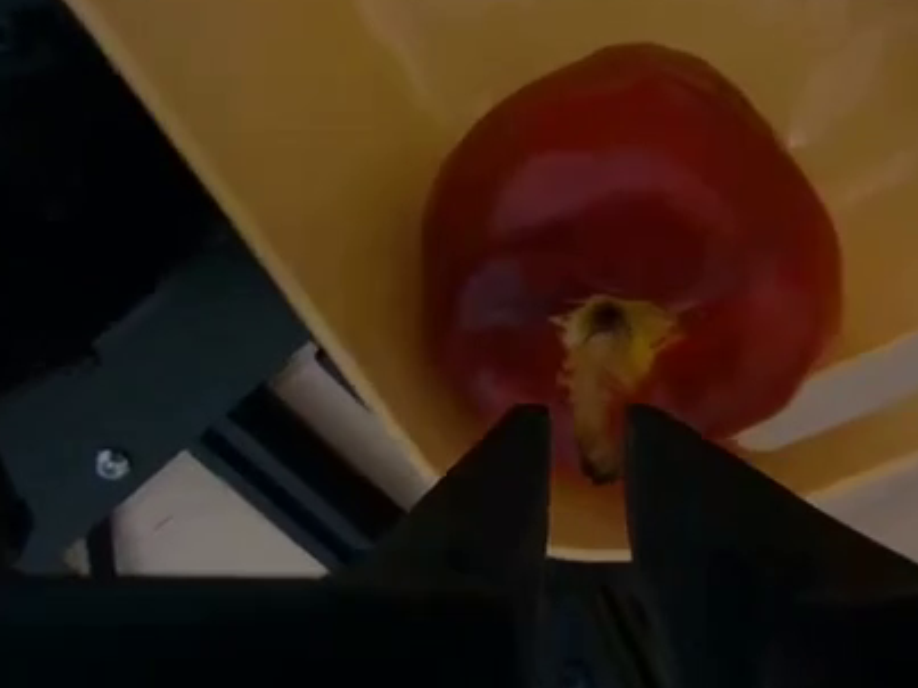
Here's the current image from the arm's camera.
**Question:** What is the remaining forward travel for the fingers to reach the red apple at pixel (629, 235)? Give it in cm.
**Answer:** 1.1 cm

